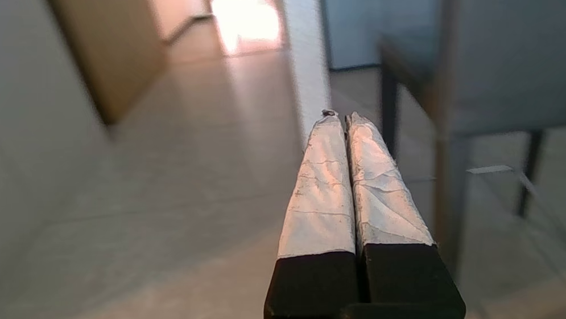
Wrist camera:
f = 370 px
From where this photo was taken, how far away is the spot at pixel (178, 220)? Report lengths in meters. Just the number.

1.29

Need depth of the spot at pixel (15, 251) from the camera. Report lengths in meters. Just the number.

1.25

Depth to the spot at pixel (32, 182), please. Report lengths in meters. Just the number.

1.36

Which lies at the greater depth: the spot at pixel (148, 269) or the spot at pixel (530, 273)?

spot at pixel (148, 269)

Would the spot at pixel (492, 91) be more than 0.21 meters from the camera in this shot? Reply YES or NO.

YES

How far apart are the spot at pixel (15, 251) and the spot at pixel (492, 91) in real space, point to point? Report lengths in meters. Just the number.

1.44

From the spot at pixel (530, 273), how far is the spot at pixel (148, 269)? Report lengths in meters. Just the number.

1.03

Report the depth value at the spot at pixel (152, 112). Report lengths in meters. Just the number.

2.15

